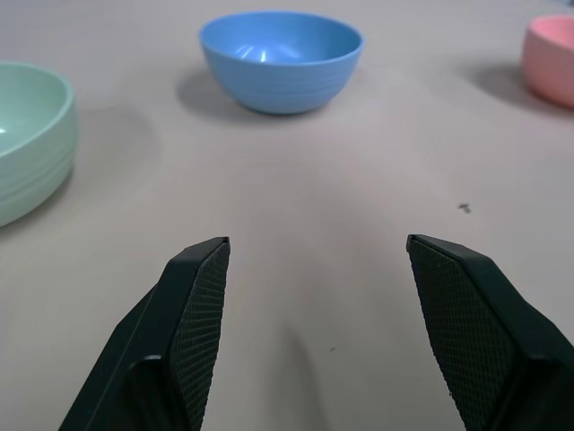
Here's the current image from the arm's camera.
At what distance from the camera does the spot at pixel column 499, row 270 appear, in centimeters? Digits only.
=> 7.2
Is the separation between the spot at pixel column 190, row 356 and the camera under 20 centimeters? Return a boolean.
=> True
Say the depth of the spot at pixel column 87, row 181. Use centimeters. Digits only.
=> 23.2
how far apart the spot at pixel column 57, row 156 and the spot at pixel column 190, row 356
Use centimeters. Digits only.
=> 17.5
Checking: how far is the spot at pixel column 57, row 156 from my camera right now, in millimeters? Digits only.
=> 192
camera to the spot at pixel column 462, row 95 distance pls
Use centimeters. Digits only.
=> 35.1
